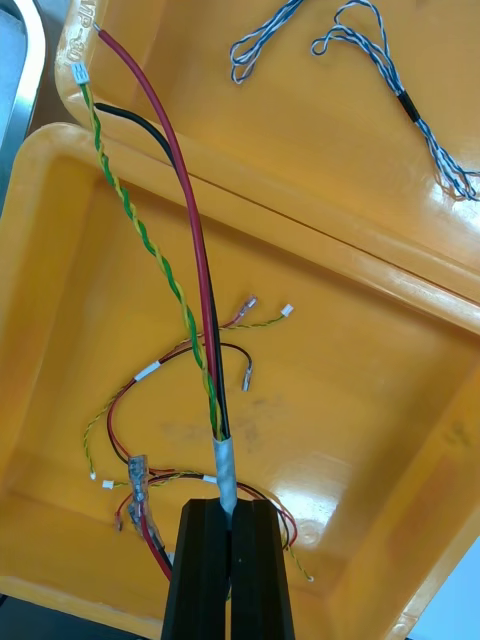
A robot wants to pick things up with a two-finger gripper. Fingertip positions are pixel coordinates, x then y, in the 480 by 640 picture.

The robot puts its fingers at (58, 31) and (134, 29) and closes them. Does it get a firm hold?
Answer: No

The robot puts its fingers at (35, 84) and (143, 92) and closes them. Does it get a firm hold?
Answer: Yes

